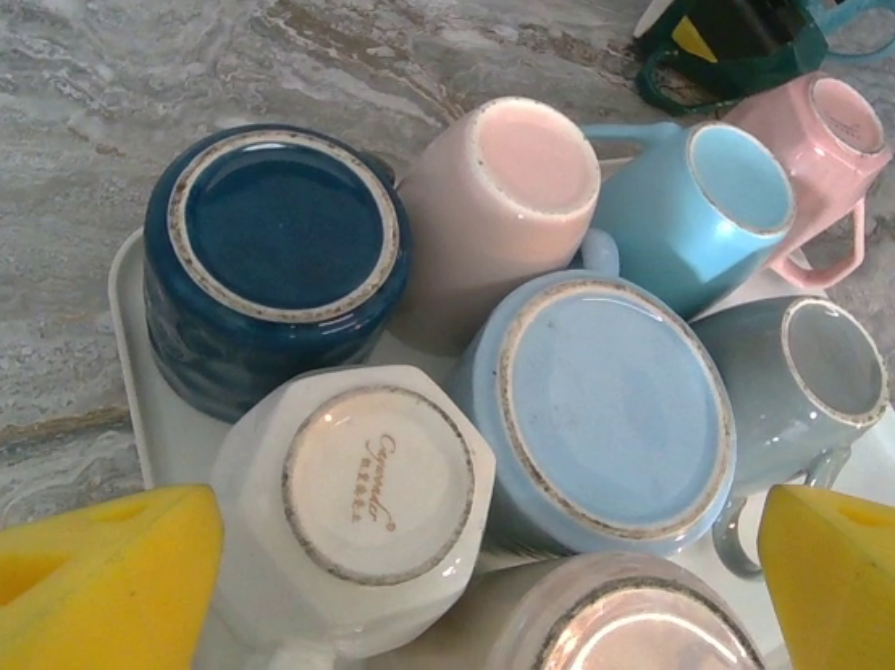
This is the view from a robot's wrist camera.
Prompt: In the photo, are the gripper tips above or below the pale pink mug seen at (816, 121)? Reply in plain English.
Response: In the photo, the gripper tips are below the pale pink mug seen at (816, 121).

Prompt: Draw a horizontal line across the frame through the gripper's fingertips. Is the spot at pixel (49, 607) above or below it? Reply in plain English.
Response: The spot at pixel (49, 607) appears below the gripper's fingertips in the frame.

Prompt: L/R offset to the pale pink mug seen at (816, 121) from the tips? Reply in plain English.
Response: The TCP must translate sideways to align with the pale pink mug seen at (816, 121), by 149 mm to the right.

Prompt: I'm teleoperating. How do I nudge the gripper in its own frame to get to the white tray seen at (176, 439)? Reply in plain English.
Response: The hand-frame displacement from the fingertips to the white tray seen at (176, 439) is 117 mm to the left, 83 mm down and 117 mm forward.

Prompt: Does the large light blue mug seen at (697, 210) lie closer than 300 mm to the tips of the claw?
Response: yes

